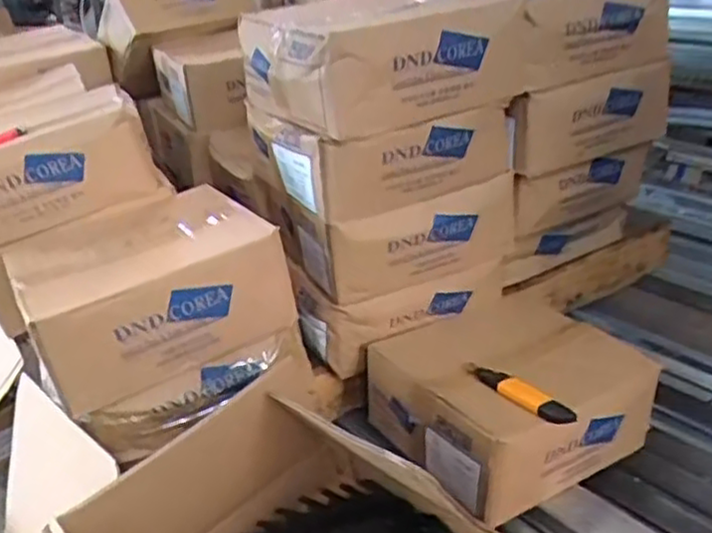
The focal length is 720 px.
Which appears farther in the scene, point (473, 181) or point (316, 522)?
point (473, 181)

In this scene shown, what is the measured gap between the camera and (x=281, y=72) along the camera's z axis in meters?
1.03

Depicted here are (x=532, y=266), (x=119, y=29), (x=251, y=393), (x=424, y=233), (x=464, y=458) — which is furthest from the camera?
(x=119, y=29)

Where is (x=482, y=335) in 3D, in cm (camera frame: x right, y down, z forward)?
(21.0, 11.4, 119.3)

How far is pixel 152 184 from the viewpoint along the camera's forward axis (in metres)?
1.17

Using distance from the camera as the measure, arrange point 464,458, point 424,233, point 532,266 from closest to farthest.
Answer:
point 464,458
point 424,233
point 532,266

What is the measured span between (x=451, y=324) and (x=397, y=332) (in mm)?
104

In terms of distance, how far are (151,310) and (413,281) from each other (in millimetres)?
398

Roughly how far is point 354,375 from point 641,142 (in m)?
0.61

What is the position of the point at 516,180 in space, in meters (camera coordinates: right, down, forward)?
(0.256, -0.137, 1.149)

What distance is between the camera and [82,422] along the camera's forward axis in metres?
0.93

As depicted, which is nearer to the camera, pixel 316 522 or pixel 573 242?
pixel 316 522

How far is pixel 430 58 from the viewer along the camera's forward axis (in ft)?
3.27

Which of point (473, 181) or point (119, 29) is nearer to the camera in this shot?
point (473, 181)

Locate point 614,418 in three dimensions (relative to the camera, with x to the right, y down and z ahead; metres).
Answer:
(0.343, 0.202, 0.959)

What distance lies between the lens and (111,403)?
917 millimetres

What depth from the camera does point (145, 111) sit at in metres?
1.88

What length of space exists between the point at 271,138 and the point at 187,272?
27.7 centimetres

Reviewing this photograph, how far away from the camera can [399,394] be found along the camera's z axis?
1016mm

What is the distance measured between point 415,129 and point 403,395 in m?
0.37

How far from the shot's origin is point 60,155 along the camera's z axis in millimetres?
1084

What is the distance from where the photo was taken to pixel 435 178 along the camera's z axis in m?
1.05

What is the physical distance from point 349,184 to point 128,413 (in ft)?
1.41
